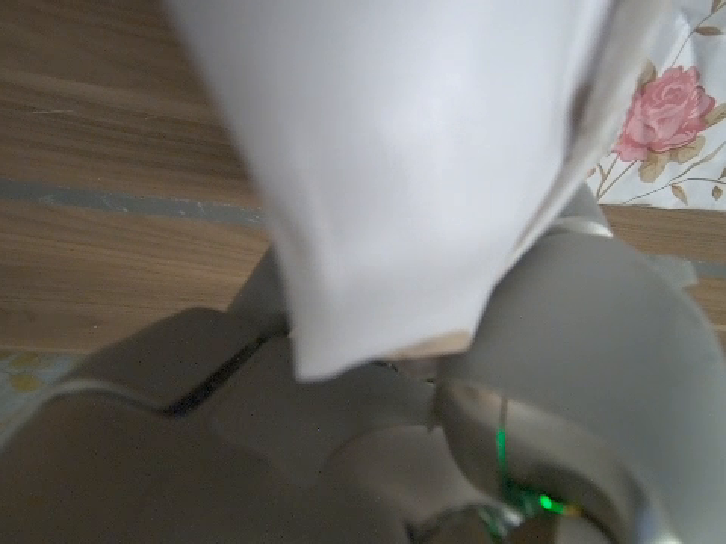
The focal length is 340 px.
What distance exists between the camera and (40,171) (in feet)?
0.947

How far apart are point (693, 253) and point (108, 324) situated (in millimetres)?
660

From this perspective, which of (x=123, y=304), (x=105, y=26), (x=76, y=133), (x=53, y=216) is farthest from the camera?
(x=123, y=304)

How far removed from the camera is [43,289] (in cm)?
38.7

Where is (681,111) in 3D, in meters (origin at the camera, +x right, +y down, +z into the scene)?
(0.203, -0.095, 0.196)

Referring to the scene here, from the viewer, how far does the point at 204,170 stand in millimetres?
281

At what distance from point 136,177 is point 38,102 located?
0.063 meters

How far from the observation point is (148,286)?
37.9cm

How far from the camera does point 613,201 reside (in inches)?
9.93

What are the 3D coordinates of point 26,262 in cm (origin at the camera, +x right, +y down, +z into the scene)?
(-31.7, -0.8, 35.8)

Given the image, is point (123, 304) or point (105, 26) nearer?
point (105, 26)

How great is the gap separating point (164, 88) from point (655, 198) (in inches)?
14.42

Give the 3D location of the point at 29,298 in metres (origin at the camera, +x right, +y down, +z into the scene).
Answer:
(-0.350, 0.027, 0.398)

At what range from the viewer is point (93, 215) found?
316 mm

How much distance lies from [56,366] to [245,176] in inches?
15.49

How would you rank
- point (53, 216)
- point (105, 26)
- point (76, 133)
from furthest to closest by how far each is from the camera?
point (53, 216), point (76, 133), point (105, 26)

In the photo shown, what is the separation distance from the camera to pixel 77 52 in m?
0.229

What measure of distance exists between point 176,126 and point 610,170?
0.316 m

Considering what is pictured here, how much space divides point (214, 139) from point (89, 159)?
97 millimetres

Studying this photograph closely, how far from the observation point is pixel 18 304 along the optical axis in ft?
1.331

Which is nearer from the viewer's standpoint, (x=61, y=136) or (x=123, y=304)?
(x=61, y=136)

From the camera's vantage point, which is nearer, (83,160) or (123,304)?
(83,160)

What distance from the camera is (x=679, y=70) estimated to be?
18.0cm
